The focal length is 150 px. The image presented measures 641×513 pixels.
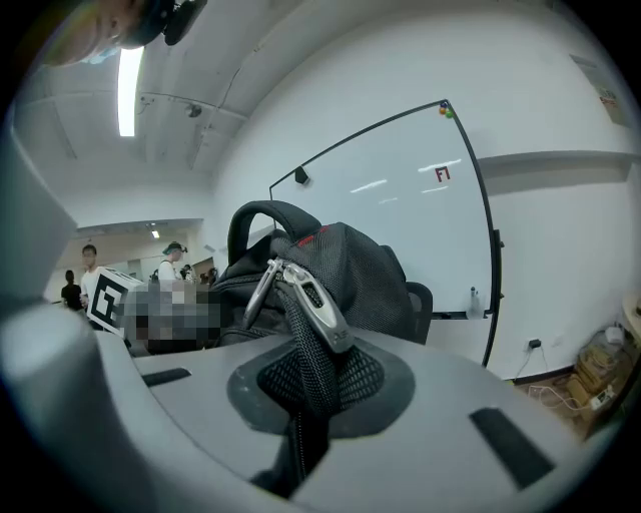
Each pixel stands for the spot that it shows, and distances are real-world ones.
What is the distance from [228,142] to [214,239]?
174.7 centimetres

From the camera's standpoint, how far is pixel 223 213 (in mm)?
2087

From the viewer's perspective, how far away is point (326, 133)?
0.788 meters

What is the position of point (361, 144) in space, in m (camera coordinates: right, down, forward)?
(0.178, -0.518, 0.626)

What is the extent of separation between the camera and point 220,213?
2.184m

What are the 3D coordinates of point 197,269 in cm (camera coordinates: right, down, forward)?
(-377.2, 49.1, 374.7)

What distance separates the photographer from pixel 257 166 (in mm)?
1347

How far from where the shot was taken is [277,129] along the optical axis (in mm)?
1102

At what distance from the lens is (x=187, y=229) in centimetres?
313.2

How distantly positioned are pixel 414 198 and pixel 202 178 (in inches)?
144.01

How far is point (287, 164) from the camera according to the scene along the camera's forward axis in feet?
3.483

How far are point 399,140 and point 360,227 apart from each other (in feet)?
1.412

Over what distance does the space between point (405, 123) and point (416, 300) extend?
28.70 inches

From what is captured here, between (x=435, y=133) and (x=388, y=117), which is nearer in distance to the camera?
(x=435, y=133)

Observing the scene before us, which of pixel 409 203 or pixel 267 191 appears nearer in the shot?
pixel 409 203

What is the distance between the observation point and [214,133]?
1.602m

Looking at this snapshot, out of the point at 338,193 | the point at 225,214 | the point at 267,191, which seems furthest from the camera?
the point at 225,214
